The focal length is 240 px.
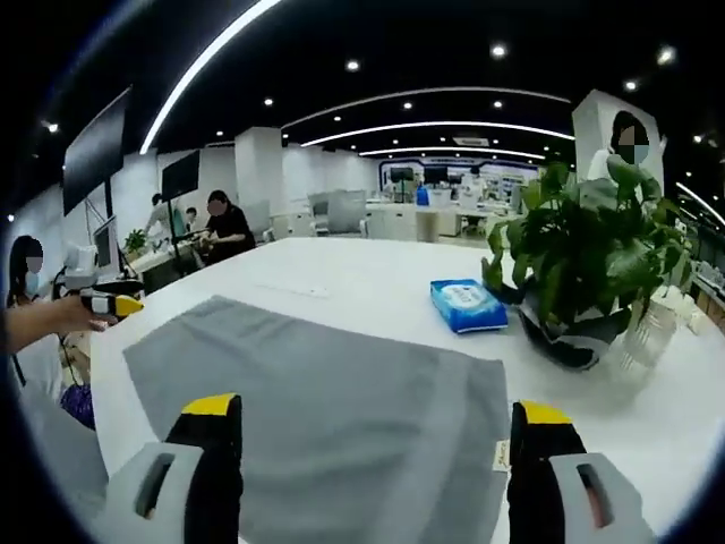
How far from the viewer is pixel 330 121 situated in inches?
162.06

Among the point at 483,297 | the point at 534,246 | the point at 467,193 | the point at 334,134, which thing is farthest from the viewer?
the point at 334,134

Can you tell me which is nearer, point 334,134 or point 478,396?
point 478,396

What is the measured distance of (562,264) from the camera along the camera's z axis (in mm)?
227

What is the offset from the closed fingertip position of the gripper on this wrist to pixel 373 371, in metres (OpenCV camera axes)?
(-0.011, 0.054, 0.187)

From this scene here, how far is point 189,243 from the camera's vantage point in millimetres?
1738

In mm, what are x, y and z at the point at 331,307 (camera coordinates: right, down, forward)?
(-87, 35, 496)

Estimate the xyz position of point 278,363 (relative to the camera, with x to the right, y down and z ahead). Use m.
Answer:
(-0.143, 0.109, 0.330)

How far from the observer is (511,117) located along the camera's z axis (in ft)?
10.489

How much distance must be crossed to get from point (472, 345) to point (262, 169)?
4.351 metres

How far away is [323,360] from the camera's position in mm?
337

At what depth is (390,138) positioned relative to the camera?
5159mm

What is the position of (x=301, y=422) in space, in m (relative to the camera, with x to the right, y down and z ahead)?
(-0.080, 0.148, 0.233)

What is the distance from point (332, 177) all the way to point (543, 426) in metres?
6.354

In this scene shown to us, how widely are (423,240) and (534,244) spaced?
2.718 meters

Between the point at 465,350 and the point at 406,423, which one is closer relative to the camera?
the point at 406,423

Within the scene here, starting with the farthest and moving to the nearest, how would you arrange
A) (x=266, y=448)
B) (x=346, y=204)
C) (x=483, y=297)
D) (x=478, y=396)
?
(x=346, y=204) > (x=483, y=297) > (x=478, y=396) > (x=266, y=448)

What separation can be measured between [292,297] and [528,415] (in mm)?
543

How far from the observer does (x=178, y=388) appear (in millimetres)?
255

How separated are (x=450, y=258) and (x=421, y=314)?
40.4 centimetres

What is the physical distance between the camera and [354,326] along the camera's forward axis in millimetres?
423

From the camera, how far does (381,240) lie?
1.082 m

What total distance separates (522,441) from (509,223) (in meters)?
0.418

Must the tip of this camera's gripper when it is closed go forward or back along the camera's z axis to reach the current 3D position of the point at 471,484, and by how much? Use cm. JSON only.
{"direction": "forward", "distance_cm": 2.3}

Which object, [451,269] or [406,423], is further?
[451,269]

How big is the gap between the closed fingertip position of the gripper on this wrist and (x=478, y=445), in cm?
15.4

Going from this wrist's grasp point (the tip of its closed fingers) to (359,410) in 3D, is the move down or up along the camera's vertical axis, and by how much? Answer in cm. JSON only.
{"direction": "down", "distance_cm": 8.2}
